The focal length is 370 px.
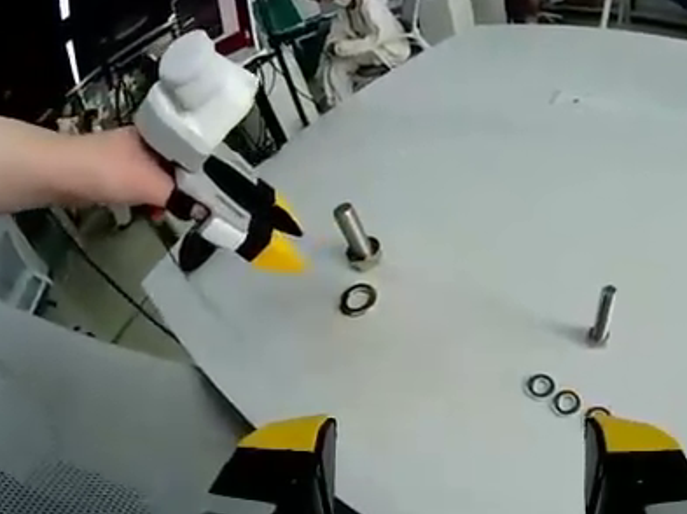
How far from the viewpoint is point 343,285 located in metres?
0.362

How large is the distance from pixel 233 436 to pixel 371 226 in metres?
0.263

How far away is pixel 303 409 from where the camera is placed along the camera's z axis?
0.926 ft

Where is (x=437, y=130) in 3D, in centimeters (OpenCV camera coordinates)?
(13.5, -19.2, 52.1)

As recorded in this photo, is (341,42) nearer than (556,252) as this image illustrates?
No

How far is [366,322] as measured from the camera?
12.55 inches

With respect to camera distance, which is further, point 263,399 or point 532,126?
point 532,126

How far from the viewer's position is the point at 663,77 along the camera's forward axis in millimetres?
429

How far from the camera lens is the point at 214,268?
0.489m

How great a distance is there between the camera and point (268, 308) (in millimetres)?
385

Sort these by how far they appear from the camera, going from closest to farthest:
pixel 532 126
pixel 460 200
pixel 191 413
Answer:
pixel 191 413
pixel 460 200
pixel 532 126

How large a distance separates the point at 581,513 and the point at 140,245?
11.234 feet

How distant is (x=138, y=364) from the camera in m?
0.322

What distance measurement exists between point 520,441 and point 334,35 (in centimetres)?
276.1

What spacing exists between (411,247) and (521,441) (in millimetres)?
215

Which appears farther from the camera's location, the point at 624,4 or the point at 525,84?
the point at 624,4

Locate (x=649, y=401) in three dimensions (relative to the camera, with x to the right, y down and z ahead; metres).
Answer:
(0.192, 0.098, 0.166)

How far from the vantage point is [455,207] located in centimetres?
37.7

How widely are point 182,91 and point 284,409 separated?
24.7 centimetres

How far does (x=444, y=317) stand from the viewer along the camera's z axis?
28.8 centimetres

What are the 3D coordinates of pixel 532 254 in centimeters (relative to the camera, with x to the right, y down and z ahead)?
(16.4, -0.3, 29.3)

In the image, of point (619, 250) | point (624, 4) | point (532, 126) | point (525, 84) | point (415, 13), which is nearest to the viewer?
point (619, 250)

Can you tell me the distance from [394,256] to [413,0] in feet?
8.568
